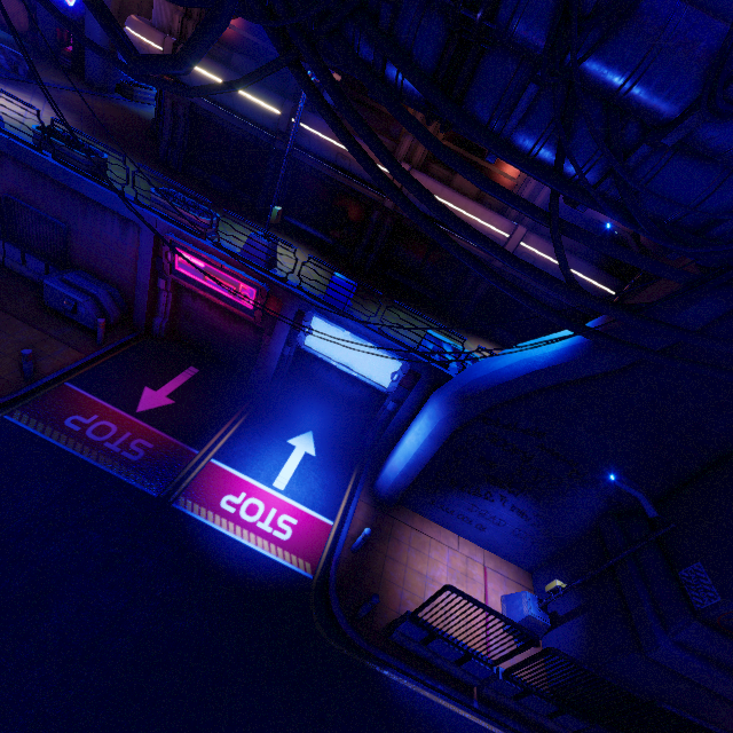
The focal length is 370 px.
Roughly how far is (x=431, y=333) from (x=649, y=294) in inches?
219

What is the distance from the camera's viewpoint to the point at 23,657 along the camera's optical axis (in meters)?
6.83

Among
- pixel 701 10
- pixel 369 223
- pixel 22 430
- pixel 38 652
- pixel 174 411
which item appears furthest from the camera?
pixel 369 223

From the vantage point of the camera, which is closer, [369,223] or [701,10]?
[701,10]

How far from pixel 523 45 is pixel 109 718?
39.6ft

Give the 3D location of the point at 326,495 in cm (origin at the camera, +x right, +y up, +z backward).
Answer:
(-132, -432, -1228)

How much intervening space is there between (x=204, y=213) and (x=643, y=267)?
1255 centimetres

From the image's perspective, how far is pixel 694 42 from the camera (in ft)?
11.2

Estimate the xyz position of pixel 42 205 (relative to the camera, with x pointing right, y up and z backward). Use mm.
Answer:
(-11449, 5694, -12969)

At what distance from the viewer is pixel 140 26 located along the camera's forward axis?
14.3 m

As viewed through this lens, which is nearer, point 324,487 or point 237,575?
point 237,575

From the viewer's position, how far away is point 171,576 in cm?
874

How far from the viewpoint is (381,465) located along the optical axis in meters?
13.5

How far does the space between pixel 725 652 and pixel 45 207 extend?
2328 cm

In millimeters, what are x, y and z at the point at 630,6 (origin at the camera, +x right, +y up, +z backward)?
(2264, 3089, -3143)

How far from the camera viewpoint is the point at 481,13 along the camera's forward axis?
3727 mm

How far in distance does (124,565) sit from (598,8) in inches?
484

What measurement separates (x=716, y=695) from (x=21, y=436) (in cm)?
1838

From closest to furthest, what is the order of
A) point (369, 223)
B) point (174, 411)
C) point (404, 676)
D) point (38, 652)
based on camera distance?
1. point (38, 652)
2. point (404, 676)
3. point (174, 411)
4. point (369, 223)

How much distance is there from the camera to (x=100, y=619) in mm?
7668

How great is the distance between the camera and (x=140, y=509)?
378 inches

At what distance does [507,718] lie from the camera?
9227mm

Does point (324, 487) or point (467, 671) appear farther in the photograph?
point (324, 487)
